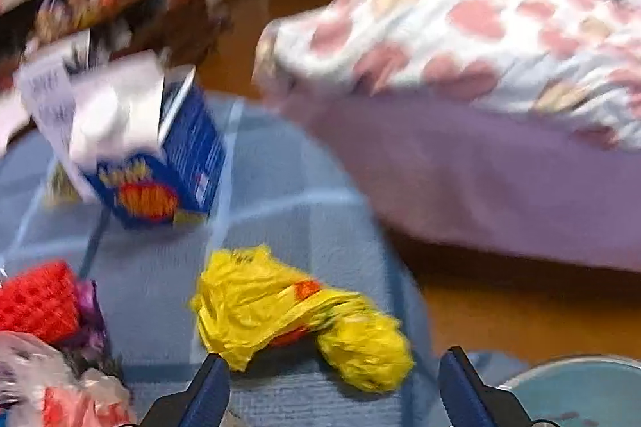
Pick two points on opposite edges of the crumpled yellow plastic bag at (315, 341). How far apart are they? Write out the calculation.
Physical size ≈ 9.9 cm
Opposite edges: (197, 283), (400, 384)
Size in the image = √((400 - 197)² + (384 - 283)²) = 227 px
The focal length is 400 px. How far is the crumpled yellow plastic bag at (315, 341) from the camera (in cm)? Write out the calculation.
Depth = focal length · physical size / size in the image = 400 · 9.9 / 227 = 17.4 cm
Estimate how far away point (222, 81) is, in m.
1.783
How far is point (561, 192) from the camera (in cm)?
62.2
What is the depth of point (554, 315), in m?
0.832
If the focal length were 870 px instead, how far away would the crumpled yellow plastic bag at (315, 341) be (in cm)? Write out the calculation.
Depth = focal length · physical size / size in the image = 870 · 9.9 / 227 = 37.9 cm
